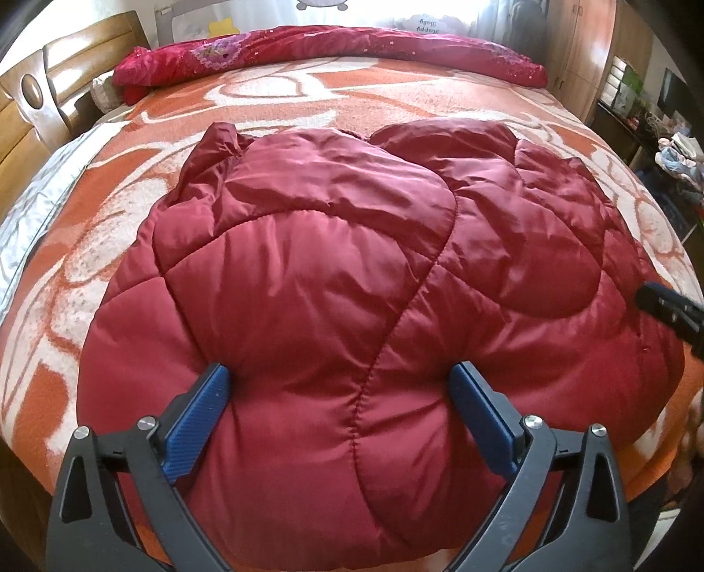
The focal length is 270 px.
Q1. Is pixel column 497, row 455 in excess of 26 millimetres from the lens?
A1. Yes.

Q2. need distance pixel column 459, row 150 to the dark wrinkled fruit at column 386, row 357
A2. There isn't a dark wrinkled fruit in this view.

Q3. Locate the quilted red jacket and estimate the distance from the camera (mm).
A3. column 352, row 286, 103 millimetres

